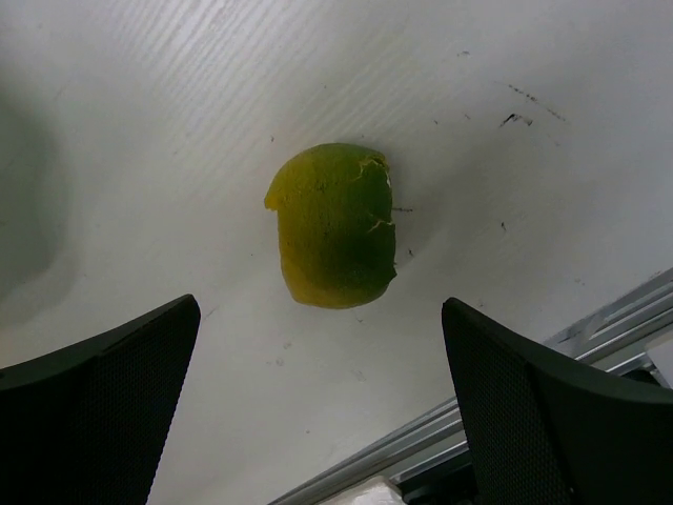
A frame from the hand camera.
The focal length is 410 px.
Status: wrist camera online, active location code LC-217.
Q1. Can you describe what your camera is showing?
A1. My two dark gripper fingers are open near a green and yellow fruit-like object on a pale, marked surface, with a metal rail at the lower right.

Q2. What is the depth value of the point at <312, 455> in inches? Tell me briefly.
A2. Its depth is about 12.3 inches.

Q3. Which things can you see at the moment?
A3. I can see a green and yellow fruit-like object, a grooved metal rail, part of something white by the bottom edge, and my two dark gripper fingers.

Q4. The point at <44, 388> vs the point at <272, 231>, which is nearer the lens? Tell me briefly.
A4. Closer: the point at <44, 388>

Q5. Estimate depth: the yellow-green oval fruit located at <334, 225>. Answer in inches. Tell me briefly.
A5. It's 6.2 inches away.

Q6. As seen in the photo, which lies farther from the camera: the metal rail located at <433, 432> or the point at <388, 162>? Tell me briefly.
A6. The metal rail located at <433, 432>, I'd say.

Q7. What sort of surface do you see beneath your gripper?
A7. It is a flat, whitish surface with some dark scuffs and specks on it.

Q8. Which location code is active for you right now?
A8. The active location code is LC-217.

